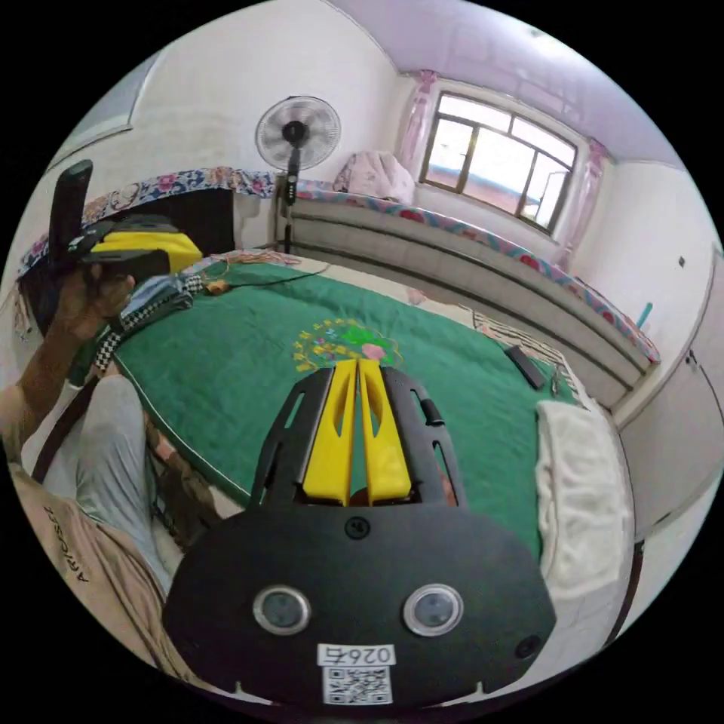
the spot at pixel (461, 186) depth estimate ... 233.7 centimetres.
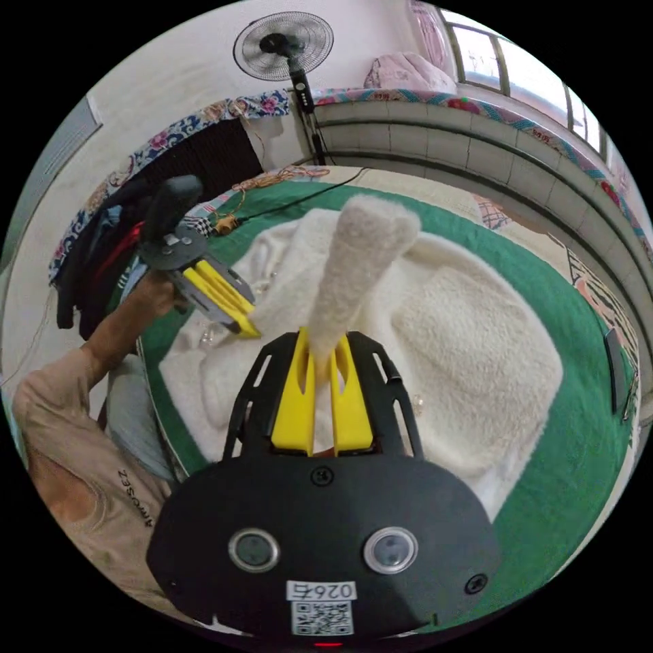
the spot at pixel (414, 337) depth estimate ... 25.2 centimetres.
